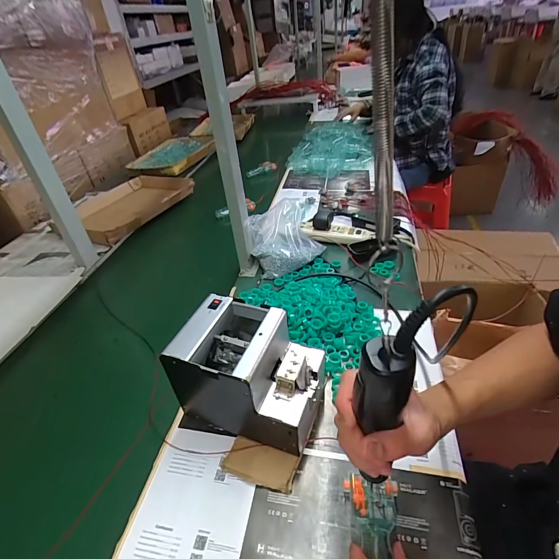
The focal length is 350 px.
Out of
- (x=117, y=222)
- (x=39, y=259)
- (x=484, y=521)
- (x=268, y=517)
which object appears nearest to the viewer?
(x=268, y=517)

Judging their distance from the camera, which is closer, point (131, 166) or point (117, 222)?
point (117, 222)

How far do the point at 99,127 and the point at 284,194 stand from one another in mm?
1261

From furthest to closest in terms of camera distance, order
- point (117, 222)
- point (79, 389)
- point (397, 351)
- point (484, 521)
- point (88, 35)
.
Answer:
point (88, 35) > point (117, 222) > point (79, 389) > point (484, 521) > point (397, 351)

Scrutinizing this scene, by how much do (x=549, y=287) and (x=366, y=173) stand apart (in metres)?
0.791

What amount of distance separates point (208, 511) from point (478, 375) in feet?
1.186

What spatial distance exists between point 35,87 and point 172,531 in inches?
59.01

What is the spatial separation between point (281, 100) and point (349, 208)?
4.276ft

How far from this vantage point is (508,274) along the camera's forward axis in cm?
129.3

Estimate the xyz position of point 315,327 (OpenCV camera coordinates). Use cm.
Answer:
(6.5, 8.7, 62.1)

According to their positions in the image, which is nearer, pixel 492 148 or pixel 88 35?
pixel 88 35

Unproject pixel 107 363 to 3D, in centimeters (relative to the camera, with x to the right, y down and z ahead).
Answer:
(-38.5, 18.8, 77.3)

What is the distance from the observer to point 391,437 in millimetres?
272

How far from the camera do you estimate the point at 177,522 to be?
1.367ft

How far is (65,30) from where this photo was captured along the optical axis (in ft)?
4.151

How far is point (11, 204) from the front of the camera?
1.164 meters

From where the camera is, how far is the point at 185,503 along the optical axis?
43.3 cm

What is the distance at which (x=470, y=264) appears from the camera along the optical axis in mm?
1320

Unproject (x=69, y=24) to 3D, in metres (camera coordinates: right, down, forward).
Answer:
(-0.776, -0.942, 1.277)

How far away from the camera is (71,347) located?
75.6cm

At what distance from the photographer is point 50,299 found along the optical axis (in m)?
0.830

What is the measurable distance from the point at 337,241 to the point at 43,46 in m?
1.297

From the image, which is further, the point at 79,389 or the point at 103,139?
the point at 103,139
